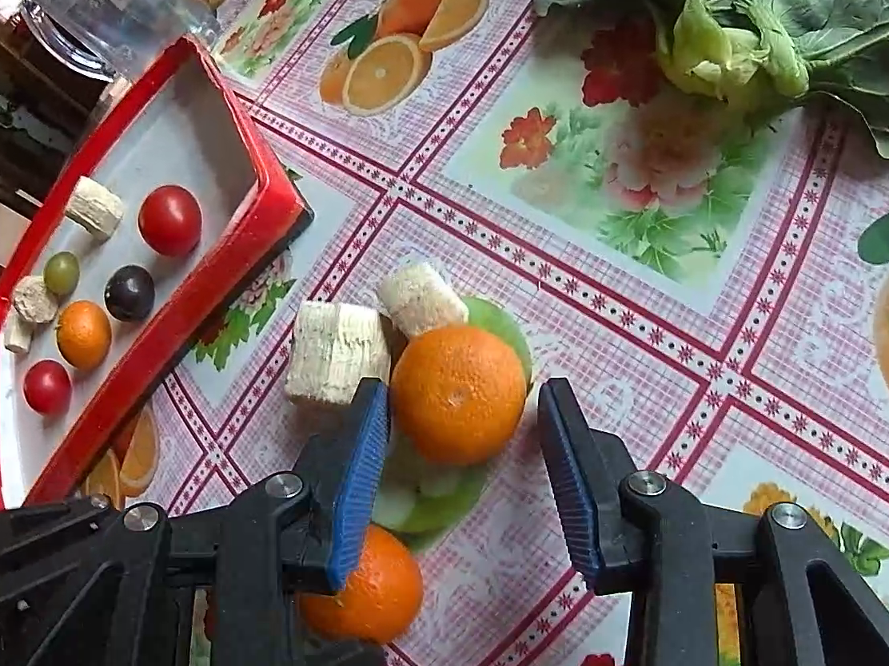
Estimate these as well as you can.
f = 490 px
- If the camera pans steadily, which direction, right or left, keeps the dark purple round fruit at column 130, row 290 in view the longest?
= left
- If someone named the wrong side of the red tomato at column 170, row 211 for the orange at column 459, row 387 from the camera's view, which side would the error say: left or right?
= left
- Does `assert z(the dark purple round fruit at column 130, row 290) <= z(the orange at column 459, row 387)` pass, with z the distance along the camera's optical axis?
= no
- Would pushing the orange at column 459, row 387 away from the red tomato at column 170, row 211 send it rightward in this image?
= yes
